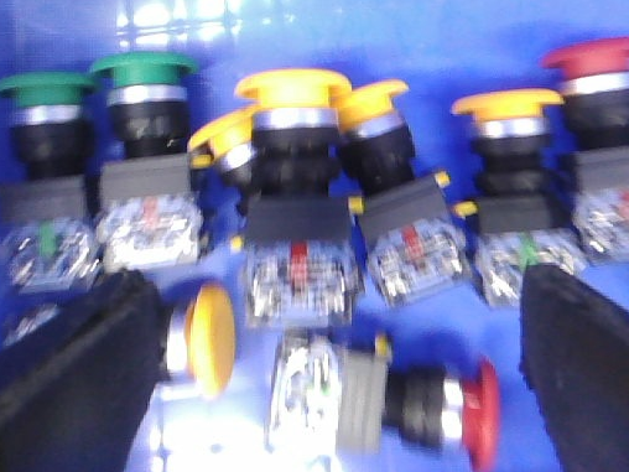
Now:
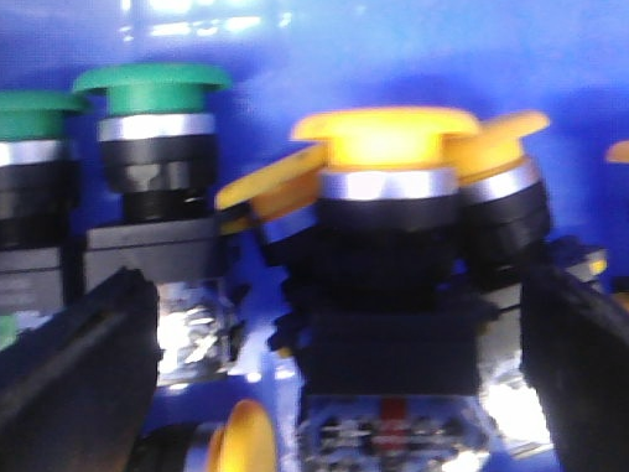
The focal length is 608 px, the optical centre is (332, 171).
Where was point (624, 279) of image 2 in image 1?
[470, 195]
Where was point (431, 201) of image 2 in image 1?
[322, 129]
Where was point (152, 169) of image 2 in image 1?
[145, 122]
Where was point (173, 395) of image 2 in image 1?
[161, 292]
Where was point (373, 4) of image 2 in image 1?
[297, 14]
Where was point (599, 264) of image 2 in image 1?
[443, 179]
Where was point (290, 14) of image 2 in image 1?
[240, 22]
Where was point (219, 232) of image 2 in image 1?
[192, 165]
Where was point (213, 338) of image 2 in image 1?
[188, 233]
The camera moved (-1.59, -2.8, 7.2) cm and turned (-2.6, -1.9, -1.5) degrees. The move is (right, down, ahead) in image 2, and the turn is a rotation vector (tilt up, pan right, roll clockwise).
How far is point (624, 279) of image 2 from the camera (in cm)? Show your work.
In image 1: (470, 195)
Lens distortion: small
With the camera's turn undone = (470, 195) rotated by (2.6, 1.9, 1.5) degrees = (491, 171)
Disparity in x = 491 - 624 = -133 px
Pixels from centre = 491 - 332 = 159 px
Depth = (focal length * move right - pixels from centre * move ahead) / disparity = (608 * (-1.59) - 159 * 7.2) / (-133) = (-966.72 - 1144.8) / (-133) = -2111.52 / (-133) = 15.9 cm
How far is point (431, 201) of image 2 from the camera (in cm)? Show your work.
In image 1: (322, 129)
Lens distortion: small
With the camera's turn undone = (322, 129) rotated by (2.6, 1.9, 1.5) degrees = (344, 101)
Disparity in y = 101 - 201 = -100 px
Pixels from centre = 101 - 171 = -70 px
Depth = (focal length * move down - pixels from centre * move ahead) / disparity = (608 * (-2.8) - (-70) * 7.2) / (-100) = (-1702.4 - (-504)) / (-100) = -1198.4 / (-100) = 12.0 cm
